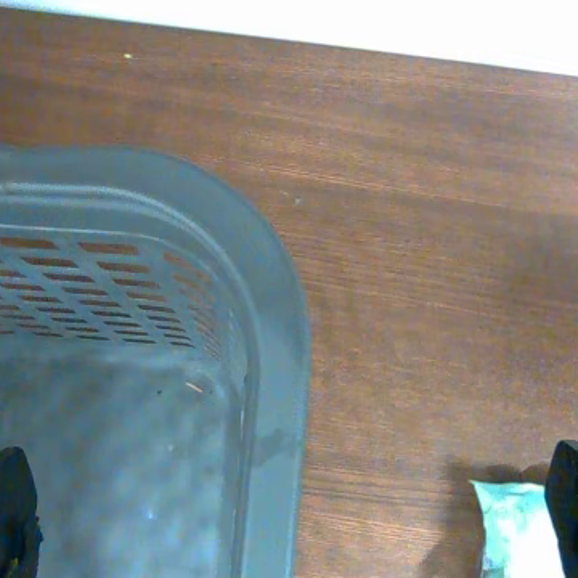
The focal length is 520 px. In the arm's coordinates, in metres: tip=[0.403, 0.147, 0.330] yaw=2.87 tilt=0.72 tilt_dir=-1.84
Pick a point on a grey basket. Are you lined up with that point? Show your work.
Grey basket: pixel (44, 304)
Going straight down, the gripper lands at: (291, 459)
Offset right in the picture ≈ -0.154 m
Offset up in the picture ≈ 0.084 m
Picture right, in the arm's axes = (cos(yaw), sin(yaw)) = (cos(2.87), sin(2.87)) = (-0.963, 0.268)
Picture up, in the arm's axes = (-sin(yaw), cos(yaw)) = (-0.268, -0.963)
Move = offset right × picture right + offset up × picture up = -0.154 × (-0.963, 0.268) + 0.084 × (-0.268, -0.963) = (0.126, -0.122) m
New position = tip + move = (0.403, 0.147) + (0.126, -0.122) = (0.529, 0.025) m
Distance to move = √(0.126² + (-0.122)²) = 0.175 m
Lined up (within 0.02 m)? 0.175 ≥ 0.02, so no
